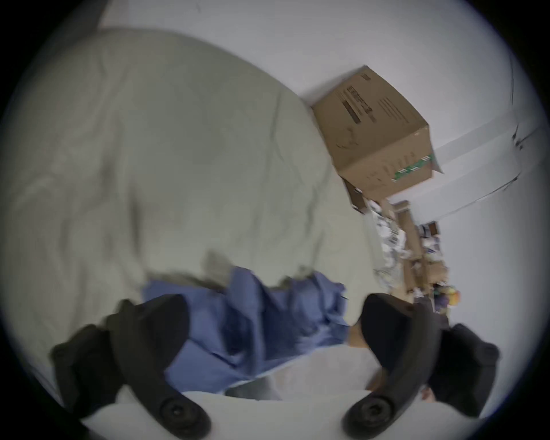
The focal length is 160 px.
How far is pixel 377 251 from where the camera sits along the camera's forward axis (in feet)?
2.316

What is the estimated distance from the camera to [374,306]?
6.7 cm

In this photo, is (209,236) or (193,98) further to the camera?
(193,98)

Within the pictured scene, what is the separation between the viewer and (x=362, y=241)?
719 millimetres

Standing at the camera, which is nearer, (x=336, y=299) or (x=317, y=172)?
(x=336, y=299)

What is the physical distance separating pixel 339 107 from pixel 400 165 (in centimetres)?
44.5

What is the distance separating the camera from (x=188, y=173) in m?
0.256

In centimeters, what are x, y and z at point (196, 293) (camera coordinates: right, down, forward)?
(-10.8, 9.9, 19.2)

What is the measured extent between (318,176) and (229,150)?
39.8 centimetres

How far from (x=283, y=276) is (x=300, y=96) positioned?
108.2 cm

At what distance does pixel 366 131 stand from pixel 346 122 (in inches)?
5.02

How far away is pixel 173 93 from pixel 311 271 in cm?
57.7

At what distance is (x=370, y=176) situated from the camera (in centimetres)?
73.8

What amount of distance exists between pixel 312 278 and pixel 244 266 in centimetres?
16.4

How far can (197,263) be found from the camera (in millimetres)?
217

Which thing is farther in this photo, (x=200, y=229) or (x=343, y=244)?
(x=343, y=244)

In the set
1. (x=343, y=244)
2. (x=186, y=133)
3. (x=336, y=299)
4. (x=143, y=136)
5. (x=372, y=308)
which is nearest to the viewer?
(x=372, y=308)

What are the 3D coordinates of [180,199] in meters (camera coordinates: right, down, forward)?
(-0.151, -0.034, 0.231)

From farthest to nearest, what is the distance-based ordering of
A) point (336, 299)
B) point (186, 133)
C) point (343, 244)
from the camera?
point (343, 244) > point (336, 299) > point (186, 133)

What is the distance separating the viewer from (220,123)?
1.168 feet

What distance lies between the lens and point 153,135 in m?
0.220

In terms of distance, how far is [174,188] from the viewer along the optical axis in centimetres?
22.8

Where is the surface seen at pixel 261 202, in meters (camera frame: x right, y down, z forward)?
(-0.030, -0.039, 0.354)
